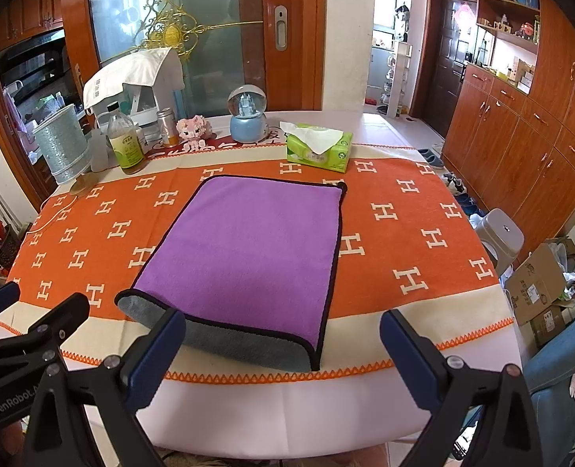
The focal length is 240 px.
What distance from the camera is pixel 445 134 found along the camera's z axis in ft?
7.566

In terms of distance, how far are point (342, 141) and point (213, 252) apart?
0.337 metres

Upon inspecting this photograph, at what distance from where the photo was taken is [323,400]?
0.231 metres

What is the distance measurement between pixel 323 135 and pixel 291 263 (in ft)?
0.960

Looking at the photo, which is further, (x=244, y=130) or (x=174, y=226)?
(x=244, y=130)

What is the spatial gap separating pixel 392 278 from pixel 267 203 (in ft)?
0.819

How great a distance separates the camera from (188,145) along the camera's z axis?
58.6 cm

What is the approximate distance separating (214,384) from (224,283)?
0.143m

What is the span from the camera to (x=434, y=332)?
27.6 cm

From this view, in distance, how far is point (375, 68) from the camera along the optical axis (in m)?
2.556

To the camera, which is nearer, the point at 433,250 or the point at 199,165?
the point at 433,250

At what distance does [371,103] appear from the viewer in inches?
115.79

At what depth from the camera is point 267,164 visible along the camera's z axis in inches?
20.83

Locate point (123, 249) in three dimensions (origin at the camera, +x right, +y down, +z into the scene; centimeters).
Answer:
(-30.4, 2.7, 37.2)

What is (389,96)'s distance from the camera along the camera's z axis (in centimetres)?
257.3

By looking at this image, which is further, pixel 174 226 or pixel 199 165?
pixel 199 165

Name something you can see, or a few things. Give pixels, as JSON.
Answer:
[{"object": "stool", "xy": [500, 238]}]

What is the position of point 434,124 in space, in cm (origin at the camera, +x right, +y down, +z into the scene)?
(190.9, -142.0, 248.3)
